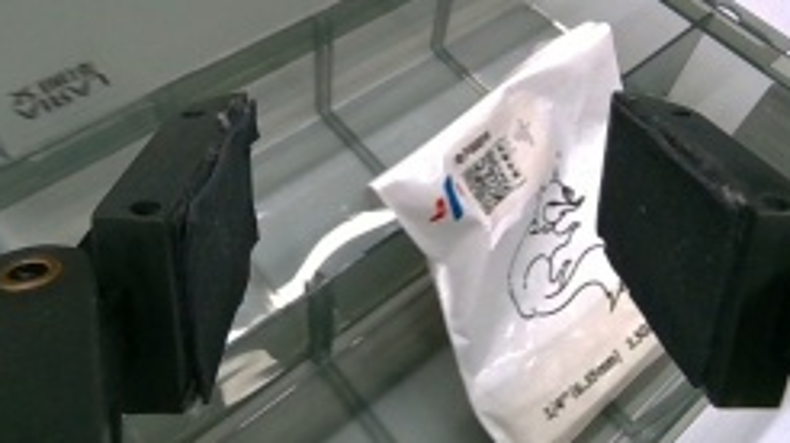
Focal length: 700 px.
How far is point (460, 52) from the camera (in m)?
0.241
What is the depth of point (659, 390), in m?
0.174
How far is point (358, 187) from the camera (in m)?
0.205
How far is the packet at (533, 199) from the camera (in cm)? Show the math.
Physical span ≈ 7.9 cm
Edges: (486, 96), (620, 391)
Apparent span = √((620 - 486)² + (391 - 96)²) = 324 px
Depth = focal length · physical span / apparent span = 700 · 7.9 / 324 = 17.1 cm
